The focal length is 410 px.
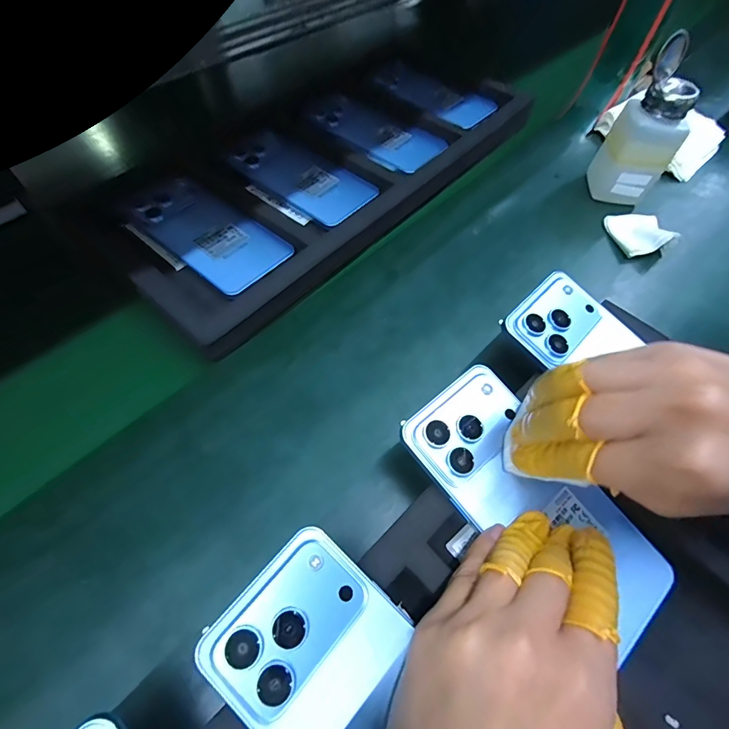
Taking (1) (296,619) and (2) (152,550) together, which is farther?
(2) (152,550)

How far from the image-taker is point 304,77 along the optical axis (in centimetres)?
180.1

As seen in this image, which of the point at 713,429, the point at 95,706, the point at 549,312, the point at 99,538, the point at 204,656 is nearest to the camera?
the point at 713,429

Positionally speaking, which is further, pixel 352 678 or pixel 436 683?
pixel 352 678

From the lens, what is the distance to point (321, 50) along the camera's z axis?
67.56 inches

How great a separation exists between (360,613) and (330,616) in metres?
0.01

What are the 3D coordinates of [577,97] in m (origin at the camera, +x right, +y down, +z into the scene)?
(0.252, -0.316, 0.482)

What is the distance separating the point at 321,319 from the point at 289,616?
21.0 centimetres

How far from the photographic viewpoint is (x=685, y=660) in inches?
8.55

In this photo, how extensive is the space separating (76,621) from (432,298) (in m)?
0.32

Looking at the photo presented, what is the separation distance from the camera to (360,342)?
0.32m

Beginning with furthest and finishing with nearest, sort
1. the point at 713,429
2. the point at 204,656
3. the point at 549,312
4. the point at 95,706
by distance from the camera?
the point at 549,312, the point at 95,706, the point at 204,656, the point at 713,429

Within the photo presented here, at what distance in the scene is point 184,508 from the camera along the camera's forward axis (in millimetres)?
251

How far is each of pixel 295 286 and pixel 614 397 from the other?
25.1cm

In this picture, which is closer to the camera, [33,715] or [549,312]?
[33,715]

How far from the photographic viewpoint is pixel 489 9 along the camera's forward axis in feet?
5.48

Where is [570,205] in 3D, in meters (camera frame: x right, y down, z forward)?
(0.213, -0.165, 0.421)

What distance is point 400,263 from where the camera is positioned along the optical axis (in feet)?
1.20

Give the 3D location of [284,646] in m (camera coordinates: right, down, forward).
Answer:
(-0.036, 0.127, 0.184)

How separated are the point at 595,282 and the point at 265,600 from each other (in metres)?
0.37

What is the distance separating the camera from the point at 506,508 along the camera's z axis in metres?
0.23

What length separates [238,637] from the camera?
0.597 feet

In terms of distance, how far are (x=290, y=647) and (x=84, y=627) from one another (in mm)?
125
